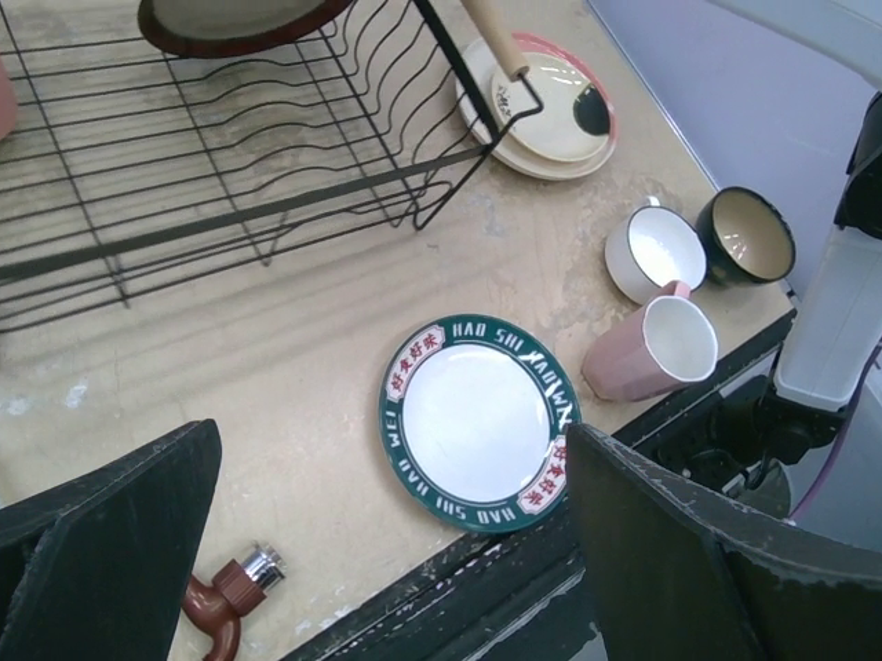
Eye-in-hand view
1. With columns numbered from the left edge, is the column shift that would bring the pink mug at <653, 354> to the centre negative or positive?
negative
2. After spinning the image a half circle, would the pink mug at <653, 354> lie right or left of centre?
left
